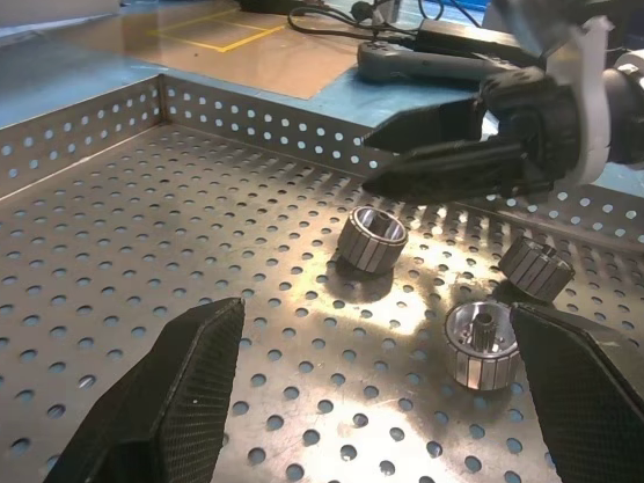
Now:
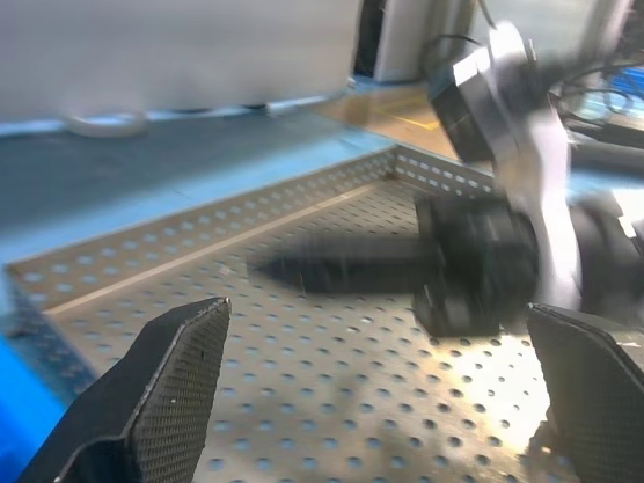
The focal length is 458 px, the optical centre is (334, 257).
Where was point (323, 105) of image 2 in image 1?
[79, 31]
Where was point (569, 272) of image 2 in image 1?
moved
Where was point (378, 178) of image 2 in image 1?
[142, 126]
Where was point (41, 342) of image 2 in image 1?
out of view
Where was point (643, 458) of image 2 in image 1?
on the gripper
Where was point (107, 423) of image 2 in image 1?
on the gripper
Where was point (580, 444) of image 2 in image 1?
on the gripper
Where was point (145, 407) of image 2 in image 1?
on the gripper
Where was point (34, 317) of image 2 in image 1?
out of view
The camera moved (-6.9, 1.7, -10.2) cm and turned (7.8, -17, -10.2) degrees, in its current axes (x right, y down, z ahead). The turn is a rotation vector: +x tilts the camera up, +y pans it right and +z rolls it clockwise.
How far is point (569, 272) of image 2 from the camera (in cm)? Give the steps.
Same point in image 1: it moved, so can't triangulate
Depth ≈ 18.3 cm
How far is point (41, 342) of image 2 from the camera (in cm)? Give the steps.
Same point in image 1: out of view, so can't triangulate
Depth ≈ 22.8 cm
